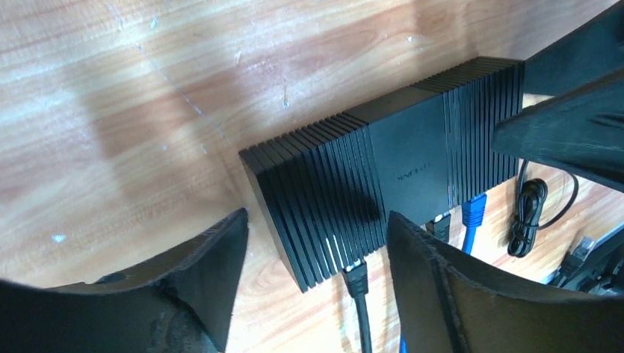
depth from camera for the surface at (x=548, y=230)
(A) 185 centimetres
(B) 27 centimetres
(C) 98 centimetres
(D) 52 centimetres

(B)

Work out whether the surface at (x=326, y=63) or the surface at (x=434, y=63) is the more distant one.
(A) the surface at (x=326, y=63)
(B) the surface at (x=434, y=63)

(B)

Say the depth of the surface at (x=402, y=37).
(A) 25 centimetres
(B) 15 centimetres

(B)

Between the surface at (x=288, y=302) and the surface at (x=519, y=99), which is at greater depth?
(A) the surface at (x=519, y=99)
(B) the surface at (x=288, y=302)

(B)

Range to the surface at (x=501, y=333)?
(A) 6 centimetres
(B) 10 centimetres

(A)

